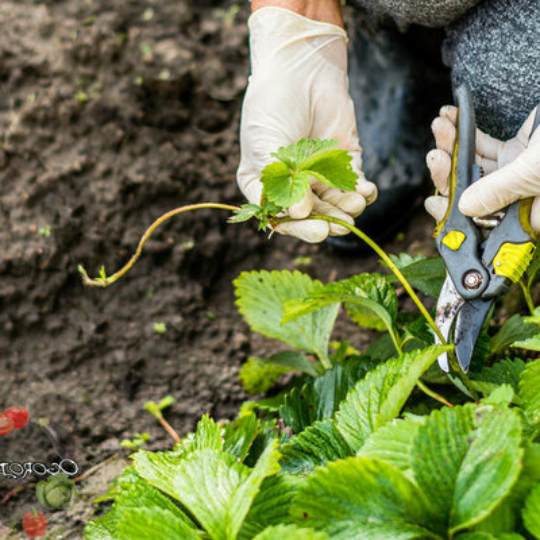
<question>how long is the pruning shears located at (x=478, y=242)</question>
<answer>~198 millimetres.</answer>
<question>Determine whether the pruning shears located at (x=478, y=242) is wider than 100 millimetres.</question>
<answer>Nope.</answer>
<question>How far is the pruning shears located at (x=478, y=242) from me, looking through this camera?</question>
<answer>~724 millimetres.</answer>
